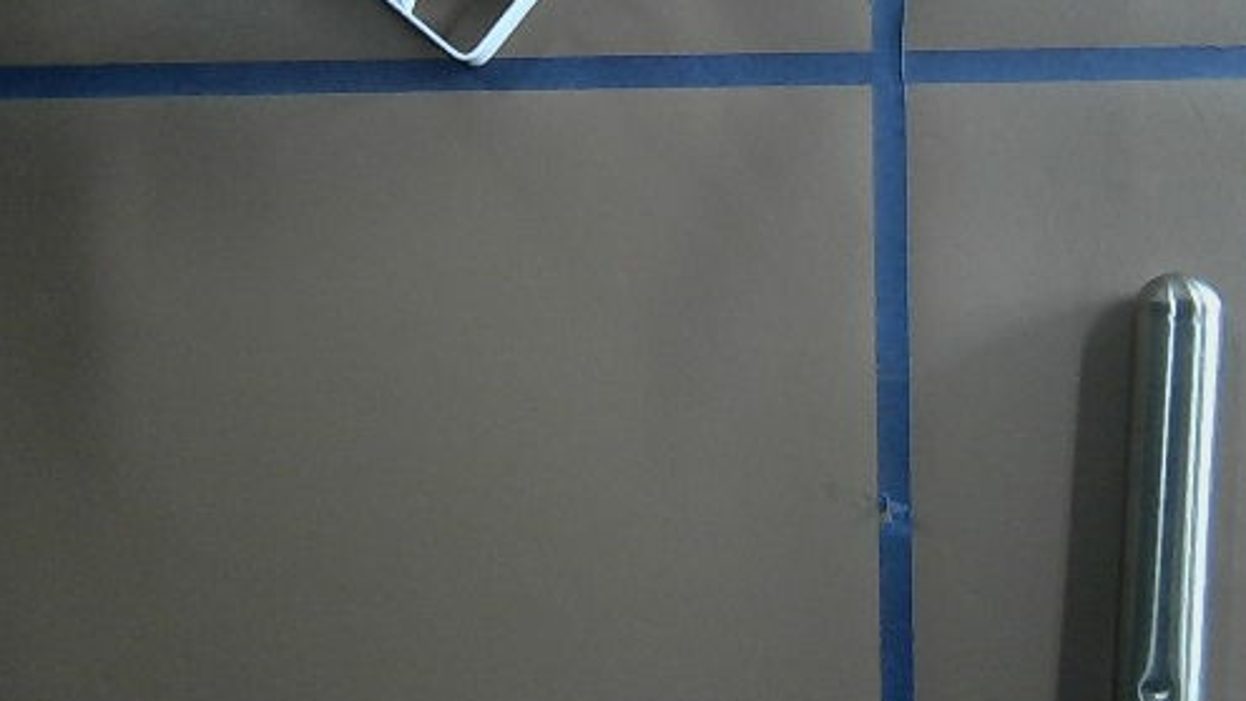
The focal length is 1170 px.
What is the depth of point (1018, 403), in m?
0.35
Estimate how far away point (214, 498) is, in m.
0.35
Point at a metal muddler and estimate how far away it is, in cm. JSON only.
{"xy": [1174, 375], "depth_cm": 33.8}
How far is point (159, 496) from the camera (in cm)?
34.8
